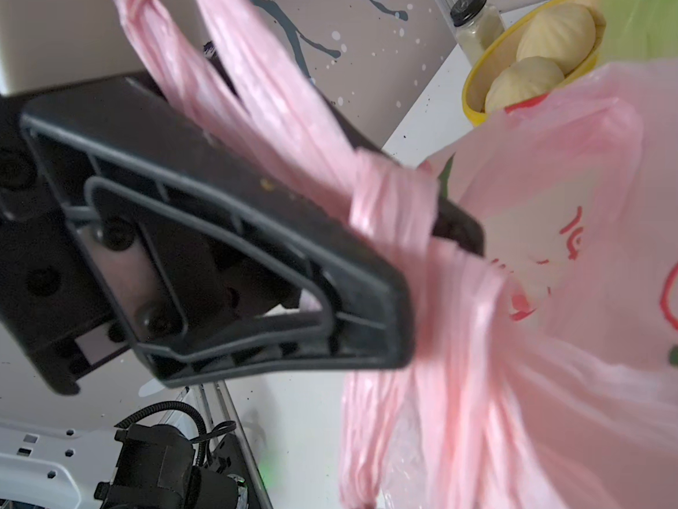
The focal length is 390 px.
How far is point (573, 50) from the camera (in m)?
0.389
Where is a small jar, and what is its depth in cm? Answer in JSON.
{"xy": [478, 26], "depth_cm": 46.3}
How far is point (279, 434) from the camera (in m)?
0.471
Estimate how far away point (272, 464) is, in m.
0.454
